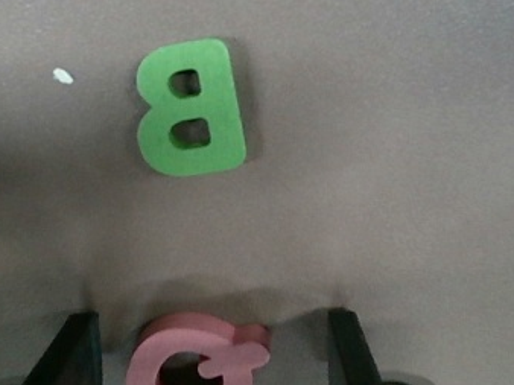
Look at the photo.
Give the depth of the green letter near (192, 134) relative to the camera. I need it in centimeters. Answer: 14.3
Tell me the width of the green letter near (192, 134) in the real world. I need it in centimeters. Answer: 2.2
